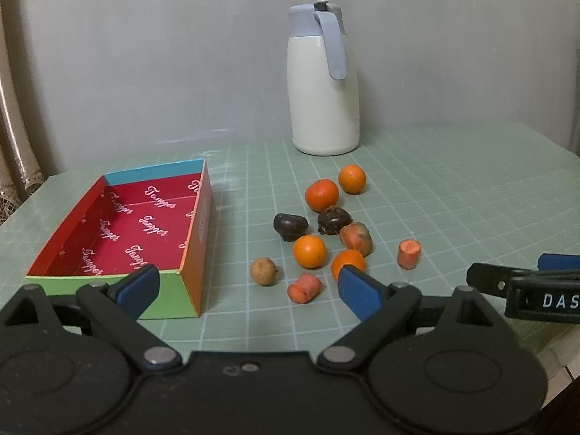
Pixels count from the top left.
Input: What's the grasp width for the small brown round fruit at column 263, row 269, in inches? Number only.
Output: 0.9
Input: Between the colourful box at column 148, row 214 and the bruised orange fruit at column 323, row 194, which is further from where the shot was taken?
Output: colourful box
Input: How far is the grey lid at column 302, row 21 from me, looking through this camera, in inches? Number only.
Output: 16.6
